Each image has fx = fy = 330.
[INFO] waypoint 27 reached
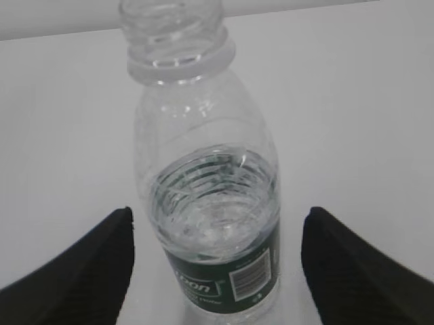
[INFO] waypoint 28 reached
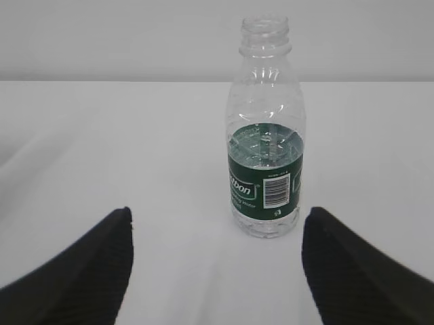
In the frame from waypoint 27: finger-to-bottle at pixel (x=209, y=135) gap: 0.197 m
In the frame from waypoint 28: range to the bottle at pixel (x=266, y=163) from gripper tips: 0.120 m
